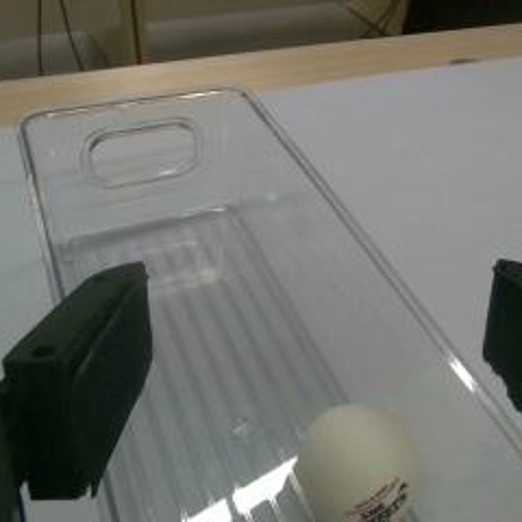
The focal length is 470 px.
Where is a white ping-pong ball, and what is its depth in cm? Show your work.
Pixel: (357, 468)
Edges: (296, 463), (418, 463)
Apparent span = 418 - 296 = 122 px
Real span ≈ 3.9 cm
Depth = focal length · real span / apparent span = 470 · 3.9 / 122 = 15.0 cm
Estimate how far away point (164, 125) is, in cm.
21.5
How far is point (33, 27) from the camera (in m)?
1.23
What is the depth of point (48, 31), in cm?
123.8
